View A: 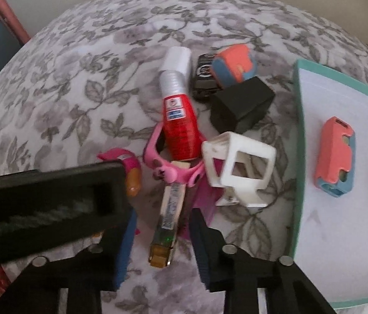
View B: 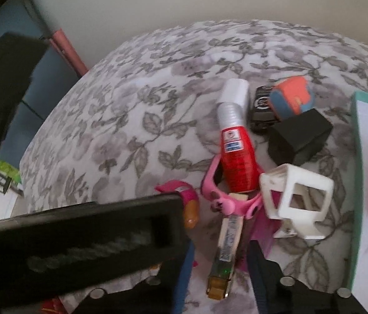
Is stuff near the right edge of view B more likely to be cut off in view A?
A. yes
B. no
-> B.
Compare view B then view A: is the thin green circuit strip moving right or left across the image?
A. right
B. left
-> B.
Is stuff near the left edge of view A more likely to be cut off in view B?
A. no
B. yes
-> A.
